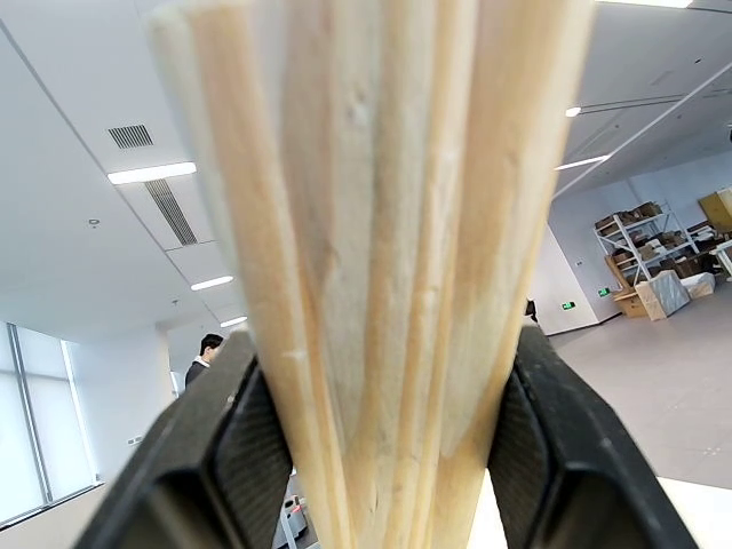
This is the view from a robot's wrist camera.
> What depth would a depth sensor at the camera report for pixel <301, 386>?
about 6.6 cm
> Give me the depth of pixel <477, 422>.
about 7.1 cm
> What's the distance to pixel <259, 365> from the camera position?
about 6.8 cm
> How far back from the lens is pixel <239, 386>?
about 6.3 cm
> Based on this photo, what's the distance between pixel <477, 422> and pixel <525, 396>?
about 1.4 cm
